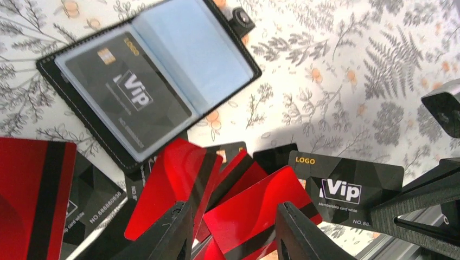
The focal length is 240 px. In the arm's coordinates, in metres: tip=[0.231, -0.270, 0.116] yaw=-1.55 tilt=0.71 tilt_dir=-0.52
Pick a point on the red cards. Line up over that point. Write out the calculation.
Red cards: at (173, 184)
Going straight down, the gripper lands at: (182, 190)
Error right in the picture ≈ -0.007 m
Error up in the picture ≈ 0.005 m
Picture right, in the arm's axes = (cos(yaw), sin(yaw)) = (cos(-1.55), sin(-1.55)) = (0.021, -1.000)
Picture up, in the arm's axes = (-sin(yaw), cos(yaw)) = (1.000, 0.021)
Move = error right · picture right + error up · picture up = -0.007 · (0.021, -1.000) + 0.005 · (1.000, 0.021) = (0.005, 0.007) m
Target = tip + move = (0.231, -0.270) + (0.005, 0.007) = (0.236, -0.263) m
Length of the move = √(0.005² + 0.007²) = 0.009 m
Lined up to begin with (within 0.02 m)? 0.009 < 0.02, so yes
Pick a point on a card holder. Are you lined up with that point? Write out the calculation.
Card holder: at (87, 103)
Going straight down, the gripper lands at: (182, 190)
Error right in the picture ≈ -0.073 m
Error up in the picture ≈ 0.067 m
Picture right, in the arm's axes = (cos(yaw), sin(yaw)) = (cos(-1.55), sin(-1.55)) = (0.021, -1.000)
Picture up, in the arm's axes = (-sin(yaw), cos(yaw)) = (1.000, 0.021)
Move = error right · picture right + error up · picture up = -0.073 · (0.021, -1.000) + 0.067 · (1.000, 0.021) = (0.065, 0.074) m
Target = tip + move = (0.231, -0.270) + (0.065, 0.074) = (0.296, -0.196) m
Length of the move = √(0.065² + 0.074²) = 0.098 m
Lined up (within 0.02 m)? 0.098 ≥ 0.02, so no
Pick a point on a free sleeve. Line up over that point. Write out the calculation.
Free sleeve: at (200, 59)
Going straight down, the gripper lands at: (182, 190)
Error right in the picture ≈ 0.011 m
Error up in the picture ≈ 0.112 m
Picture right, in the arm's axes = (cos(yaw), sin(yaw)) = (cos(-1.55), sin(-1.55)) = (0.021, -1.000)
Picture up, in the arm's axes = (-sin(yaw), cos(yaw)) = (1.000, 0.021)
Move = error right · picture right + error up · picture up = 0.011 · (0.021, -1.000) + 0.112 · (1.000, 0.021) = (0.112, -0.009) m
Target = tip + move = (0.231, -0.270) + (0.112, -0.009) = (0.343, -0.279) m
Length of the move = √(0.112² + (-0.009)²) = 0.112 m
Lined up to begin with (within 0.02 m)? 0.112 ≥ 0.02, so no
